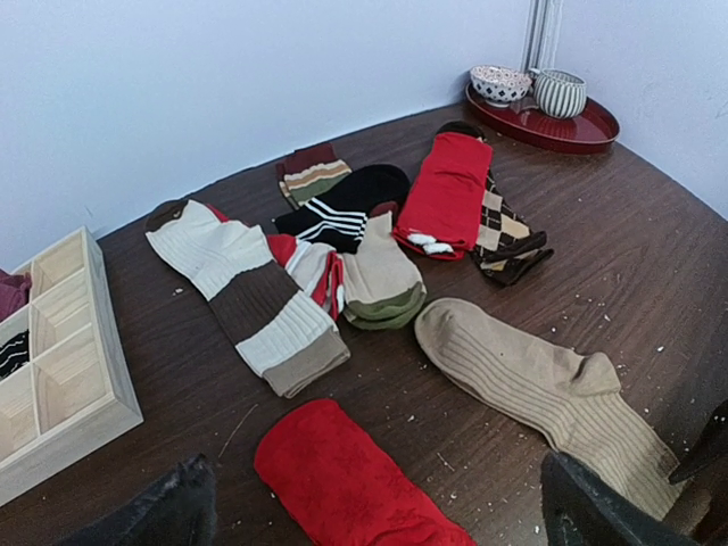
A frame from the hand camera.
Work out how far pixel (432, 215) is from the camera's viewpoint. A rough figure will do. 41 cm.
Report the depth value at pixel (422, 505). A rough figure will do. 23 cm.
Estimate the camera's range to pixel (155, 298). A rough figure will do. 37 cm.
